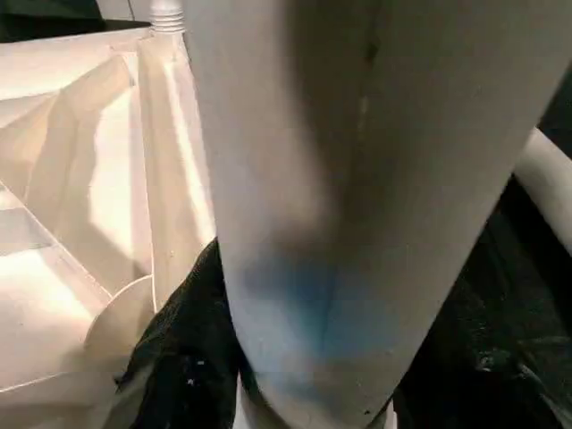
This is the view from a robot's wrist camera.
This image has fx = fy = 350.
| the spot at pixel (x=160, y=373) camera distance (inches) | 2.4 |
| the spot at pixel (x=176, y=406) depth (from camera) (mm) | 58 |
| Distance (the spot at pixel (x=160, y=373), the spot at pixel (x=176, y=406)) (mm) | 7 |
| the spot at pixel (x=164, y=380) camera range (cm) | 6.1 |
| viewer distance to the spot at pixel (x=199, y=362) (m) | 0.066 |
